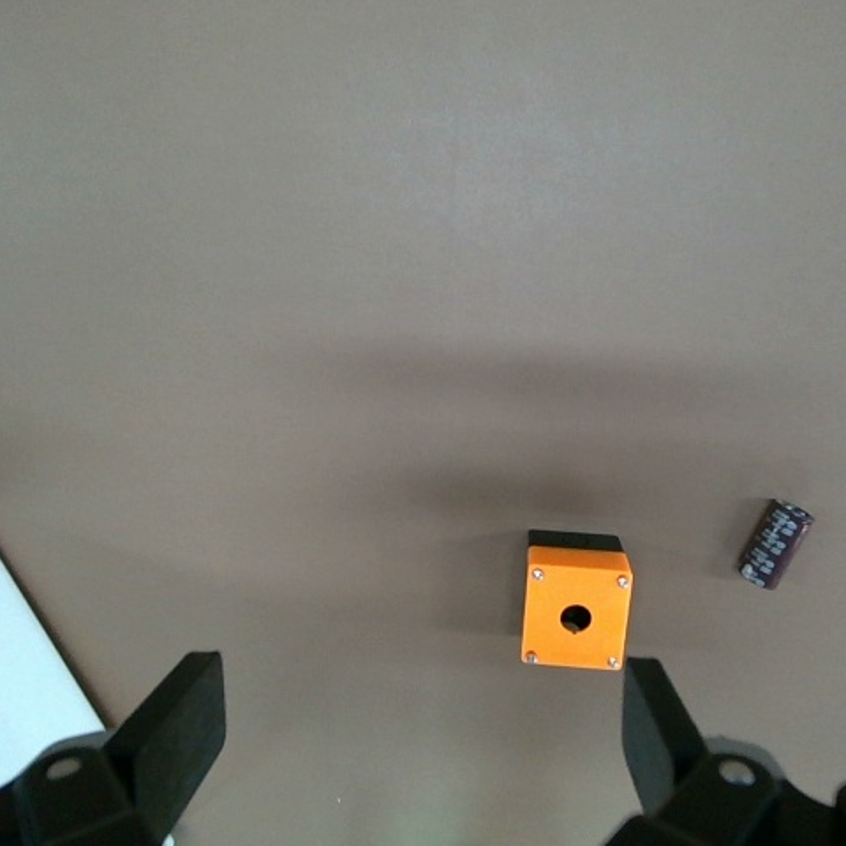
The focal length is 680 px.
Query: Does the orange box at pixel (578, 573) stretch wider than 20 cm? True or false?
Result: false
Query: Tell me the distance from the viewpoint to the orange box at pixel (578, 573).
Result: 0.466 m
